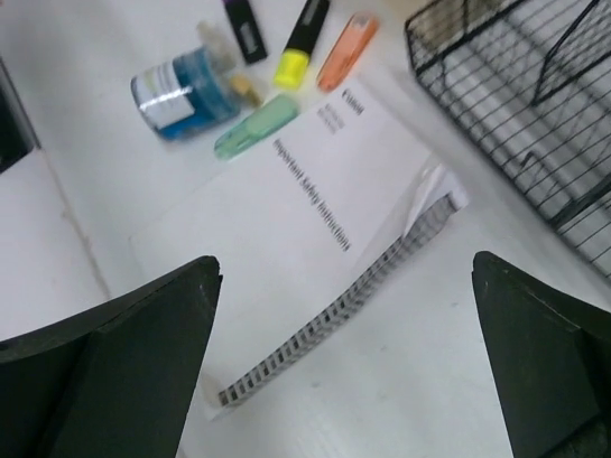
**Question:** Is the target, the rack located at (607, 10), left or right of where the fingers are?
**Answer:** Right, judging by the image.

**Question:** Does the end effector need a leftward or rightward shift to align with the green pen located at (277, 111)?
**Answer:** Left, I think.

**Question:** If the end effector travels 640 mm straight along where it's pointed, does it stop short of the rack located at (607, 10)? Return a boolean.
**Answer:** False

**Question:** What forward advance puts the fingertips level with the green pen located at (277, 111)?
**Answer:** About 246 mm along the axis.

